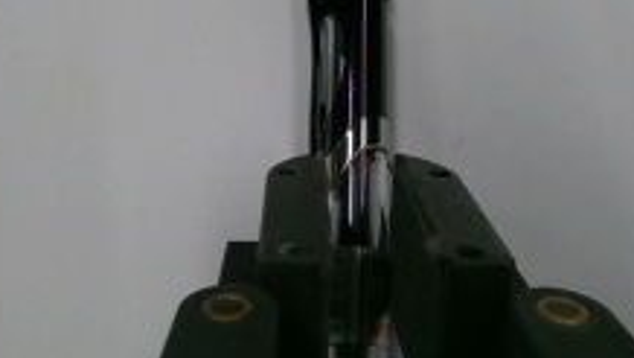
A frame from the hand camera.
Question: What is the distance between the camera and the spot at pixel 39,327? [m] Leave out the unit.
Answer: 0.111

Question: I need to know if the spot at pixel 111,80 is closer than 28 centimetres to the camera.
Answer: Yes.

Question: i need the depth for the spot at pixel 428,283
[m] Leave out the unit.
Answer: 0.075

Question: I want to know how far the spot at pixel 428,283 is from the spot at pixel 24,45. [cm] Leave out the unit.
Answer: 10.1

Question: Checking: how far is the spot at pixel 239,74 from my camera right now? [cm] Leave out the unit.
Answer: 12.7

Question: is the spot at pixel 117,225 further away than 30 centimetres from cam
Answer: No.

